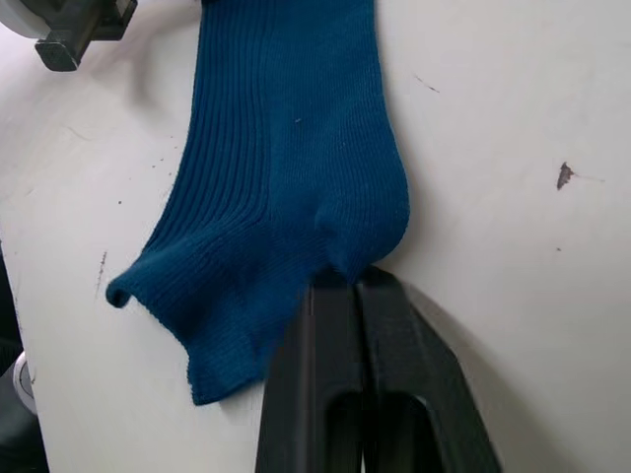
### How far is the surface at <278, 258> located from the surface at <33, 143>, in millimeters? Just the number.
179

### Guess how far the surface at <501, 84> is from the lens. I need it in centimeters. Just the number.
10.4

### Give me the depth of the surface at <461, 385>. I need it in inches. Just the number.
2.4

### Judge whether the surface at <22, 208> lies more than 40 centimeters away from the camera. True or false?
False.

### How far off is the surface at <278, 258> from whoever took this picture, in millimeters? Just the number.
102

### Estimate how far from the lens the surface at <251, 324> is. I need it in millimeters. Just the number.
98

